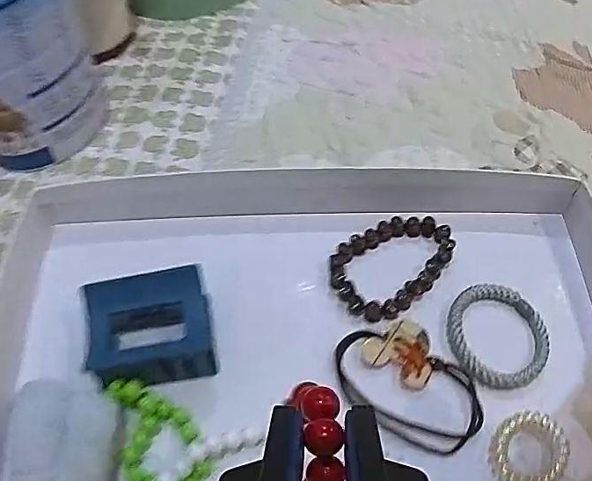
Measured in 3D, the distance from the spot at 186,299 to the spot at 309,205 is 98 mm.
Relative to the spot at 186,299, the spot at 531,229 is further back by 56 mm.
Taking depth into account, the spot at 24,365 and the spot at 496,70 are 406 mm apart.
The z-distance from the camera to the spot at 150,470 is 235 mm.
The camera depth at the spot at 309,205 is 316 mm.
